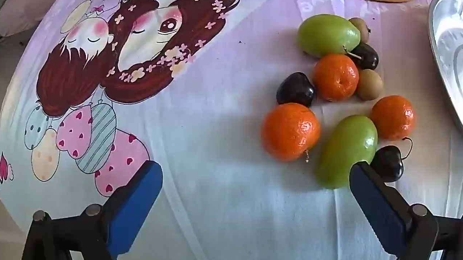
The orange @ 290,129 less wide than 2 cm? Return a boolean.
False
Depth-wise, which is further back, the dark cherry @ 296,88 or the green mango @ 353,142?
dark cherry
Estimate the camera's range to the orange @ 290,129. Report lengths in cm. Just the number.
13.5
